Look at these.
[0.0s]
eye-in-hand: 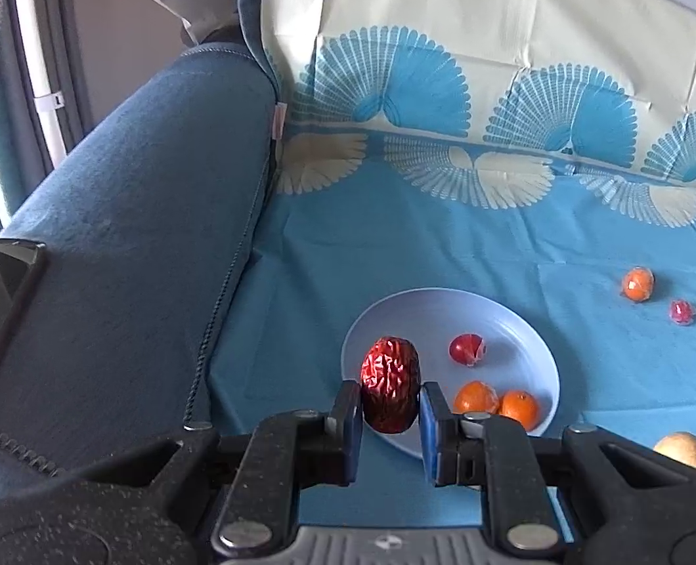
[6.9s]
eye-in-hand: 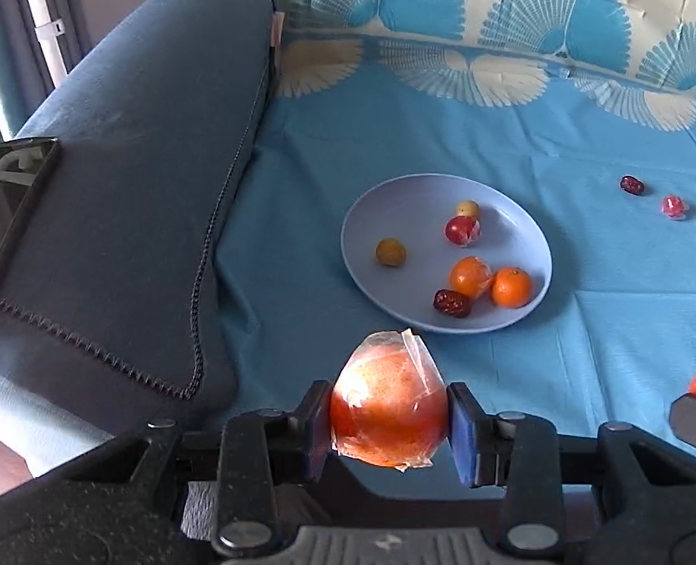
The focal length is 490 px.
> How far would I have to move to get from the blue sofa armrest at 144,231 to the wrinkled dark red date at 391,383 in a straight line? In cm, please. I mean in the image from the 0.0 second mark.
27.6
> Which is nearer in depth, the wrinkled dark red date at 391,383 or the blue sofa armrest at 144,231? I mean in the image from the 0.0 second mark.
wrinkled dark red date
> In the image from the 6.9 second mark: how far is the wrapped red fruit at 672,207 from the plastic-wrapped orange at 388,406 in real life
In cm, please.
53.8
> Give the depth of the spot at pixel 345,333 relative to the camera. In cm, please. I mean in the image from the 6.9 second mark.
40.0
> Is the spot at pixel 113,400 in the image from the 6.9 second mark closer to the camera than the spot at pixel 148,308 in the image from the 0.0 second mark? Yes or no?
yes
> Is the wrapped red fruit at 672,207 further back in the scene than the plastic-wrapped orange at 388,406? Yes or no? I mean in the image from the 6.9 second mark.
yes
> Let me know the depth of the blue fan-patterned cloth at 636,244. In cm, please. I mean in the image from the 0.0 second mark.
60.0
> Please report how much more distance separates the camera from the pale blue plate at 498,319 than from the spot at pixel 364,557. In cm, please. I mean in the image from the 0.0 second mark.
41.6
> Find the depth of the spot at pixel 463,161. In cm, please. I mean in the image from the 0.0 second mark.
71.8
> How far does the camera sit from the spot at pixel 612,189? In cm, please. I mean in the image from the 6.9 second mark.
53.4
